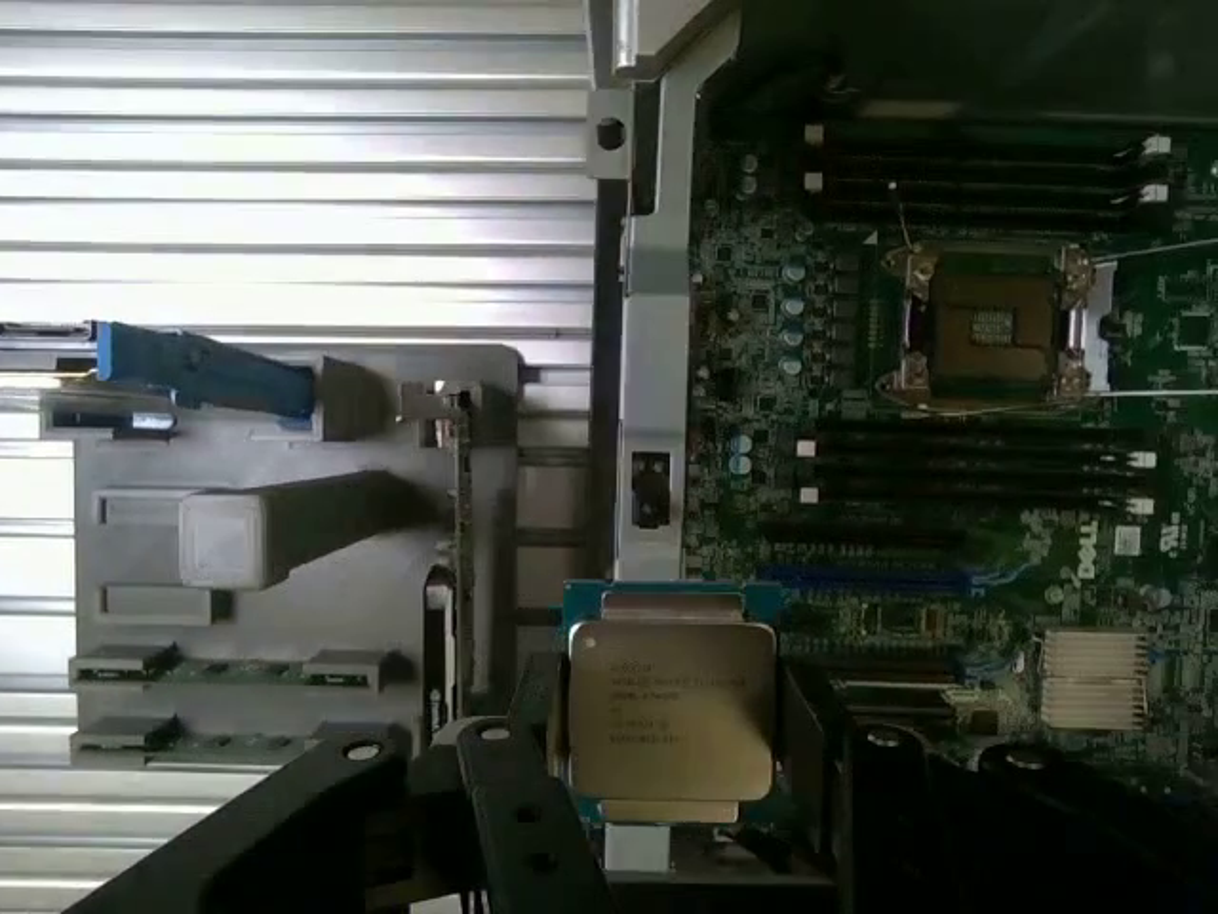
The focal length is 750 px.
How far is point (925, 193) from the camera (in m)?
0.338
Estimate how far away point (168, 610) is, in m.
0.356
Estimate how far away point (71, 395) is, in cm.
32.1
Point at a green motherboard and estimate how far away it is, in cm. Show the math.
Pixel: (975, 496)
Edges: (949, 742), (959, 137)
Size in pixels = √((959 − 949)² + (742 − 137)²) = 605 px
True size ≈ 27.8 cm
Distance from the camera = focal length × true size / size in pixels = 750 × 27.8 / 605 = 34.5 cm
